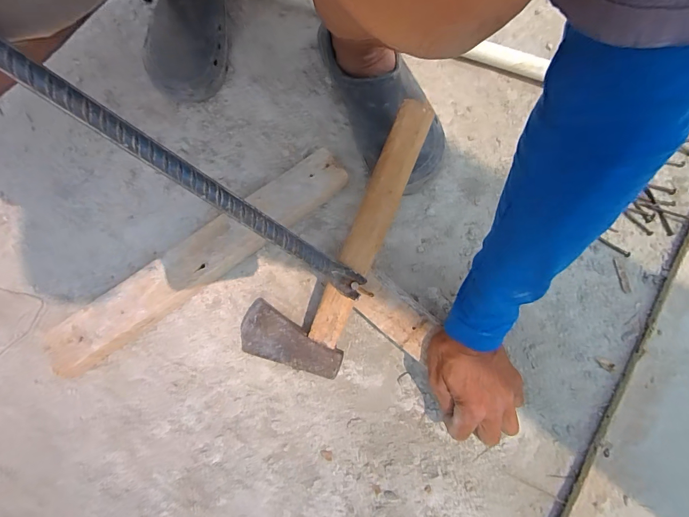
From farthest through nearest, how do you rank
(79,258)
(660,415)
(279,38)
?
(279,38) → (79,258) → (660,415)

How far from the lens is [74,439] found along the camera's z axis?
448mm

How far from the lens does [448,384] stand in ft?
1.254

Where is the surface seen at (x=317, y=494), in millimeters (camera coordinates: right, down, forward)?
(-31, 273, 433)

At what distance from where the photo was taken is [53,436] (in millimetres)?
450

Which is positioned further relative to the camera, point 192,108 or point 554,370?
point 192,108

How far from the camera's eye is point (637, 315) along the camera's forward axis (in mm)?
463

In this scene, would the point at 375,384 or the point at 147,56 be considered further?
the point at 147,56

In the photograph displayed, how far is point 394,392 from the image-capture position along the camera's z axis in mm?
454

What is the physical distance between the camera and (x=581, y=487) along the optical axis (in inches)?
16.36

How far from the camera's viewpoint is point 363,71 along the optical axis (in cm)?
45.8

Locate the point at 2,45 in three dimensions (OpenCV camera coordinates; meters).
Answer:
(-0.236, -0.147, 0.259)

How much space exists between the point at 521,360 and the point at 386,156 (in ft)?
0.974

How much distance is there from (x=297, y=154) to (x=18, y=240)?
1.278ft

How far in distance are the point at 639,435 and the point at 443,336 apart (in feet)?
0.850

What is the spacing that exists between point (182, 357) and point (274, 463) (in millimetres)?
169

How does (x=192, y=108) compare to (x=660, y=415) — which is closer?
(x=660, y=415)

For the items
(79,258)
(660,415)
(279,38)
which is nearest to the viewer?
(660,415)

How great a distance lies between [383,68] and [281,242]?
258 mm

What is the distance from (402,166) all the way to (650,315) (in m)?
0.357

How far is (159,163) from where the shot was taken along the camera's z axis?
31.7 cm

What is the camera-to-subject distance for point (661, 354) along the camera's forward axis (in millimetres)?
442

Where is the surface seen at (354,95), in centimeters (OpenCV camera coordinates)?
(1.3, -20.2, 46.4)
